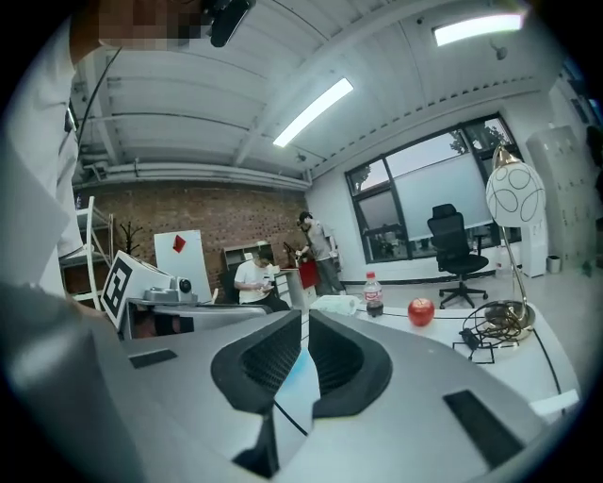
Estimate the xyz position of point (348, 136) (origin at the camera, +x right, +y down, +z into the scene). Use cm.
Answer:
(86.0, -196.7, 224.4)

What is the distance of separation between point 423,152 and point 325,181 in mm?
2164

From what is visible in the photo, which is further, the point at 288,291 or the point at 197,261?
the point at 288,291

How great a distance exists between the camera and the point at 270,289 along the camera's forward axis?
173.2 cm

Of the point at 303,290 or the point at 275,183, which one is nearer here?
the point at 303,290

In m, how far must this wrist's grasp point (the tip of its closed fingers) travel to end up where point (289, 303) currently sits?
2.442

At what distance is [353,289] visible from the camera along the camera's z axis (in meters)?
2.841

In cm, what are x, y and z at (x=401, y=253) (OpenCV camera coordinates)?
(196.2, 22.9, 247.0)

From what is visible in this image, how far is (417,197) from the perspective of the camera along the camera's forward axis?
6.995 feet

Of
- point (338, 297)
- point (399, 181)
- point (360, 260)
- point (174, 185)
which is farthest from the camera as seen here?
point (360, 260)

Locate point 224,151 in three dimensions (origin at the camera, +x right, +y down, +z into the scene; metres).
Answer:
(-1.303, -1.521, 1.998)

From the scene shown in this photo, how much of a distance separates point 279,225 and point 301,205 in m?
0.952

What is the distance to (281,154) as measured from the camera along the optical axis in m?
2.484

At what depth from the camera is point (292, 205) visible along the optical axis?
10.945 ft

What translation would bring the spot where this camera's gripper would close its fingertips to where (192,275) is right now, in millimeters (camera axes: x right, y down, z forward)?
(-1195, 324, 1216)

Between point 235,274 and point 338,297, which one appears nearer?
point 338,297

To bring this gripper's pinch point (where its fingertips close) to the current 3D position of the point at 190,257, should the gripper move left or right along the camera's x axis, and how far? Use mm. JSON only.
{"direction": "left", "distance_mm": 1225}

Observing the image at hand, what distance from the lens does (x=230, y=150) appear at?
2025 millimetres

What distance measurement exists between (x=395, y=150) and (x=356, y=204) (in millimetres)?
1386

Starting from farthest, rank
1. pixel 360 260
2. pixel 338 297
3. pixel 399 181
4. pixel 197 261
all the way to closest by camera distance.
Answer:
pixel 360 260 → pixel 399 181 → pixel 197 261 → pixel 338 297

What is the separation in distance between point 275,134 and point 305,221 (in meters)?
1.517

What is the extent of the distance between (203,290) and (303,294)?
1.556 metres

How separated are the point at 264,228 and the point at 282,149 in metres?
1.542

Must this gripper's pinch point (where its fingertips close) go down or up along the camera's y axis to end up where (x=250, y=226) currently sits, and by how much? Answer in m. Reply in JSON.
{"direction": "up", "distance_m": 0.326}

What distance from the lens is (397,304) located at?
5.743 feet

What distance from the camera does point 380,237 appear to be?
9.077ft

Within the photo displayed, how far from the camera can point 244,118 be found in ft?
4.906
